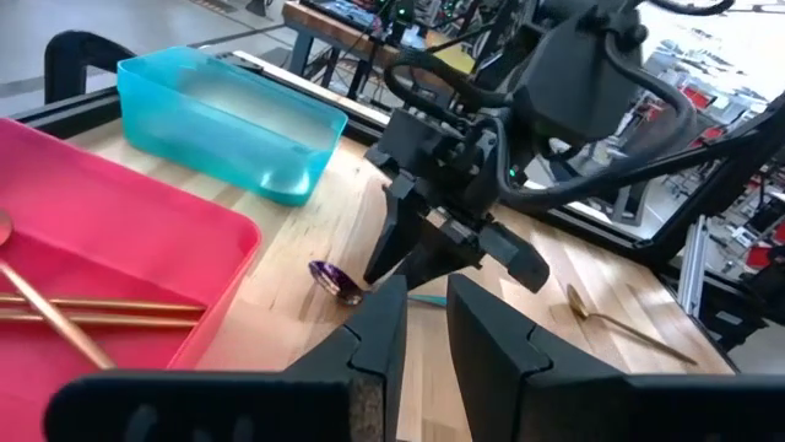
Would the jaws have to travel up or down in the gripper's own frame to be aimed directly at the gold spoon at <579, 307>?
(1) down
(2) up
1
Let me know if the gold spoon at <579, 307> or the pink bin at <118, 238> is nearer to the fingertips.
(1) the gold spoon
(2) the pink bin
2
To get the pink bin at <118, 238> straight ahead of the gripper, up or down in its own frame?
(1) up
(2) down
2
